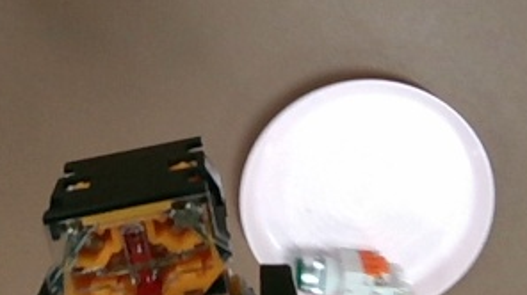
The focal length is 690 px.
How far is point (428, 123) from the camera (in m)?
0.507
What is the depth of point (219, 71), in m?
0.511
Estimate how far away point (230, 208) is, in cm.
52.8
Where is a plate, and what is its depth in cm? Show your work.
Location: (367, 166)
Endpoints: (259, 138), (485, 242)
Size in pixels = sqrt((485 - 259)^2 + (242 - 138)^2) = 249 px
Real size: about 18.7 cm
Depth = focal length * real size / size in pixels = 690 * 18.7 / 249 = 51.8 cm
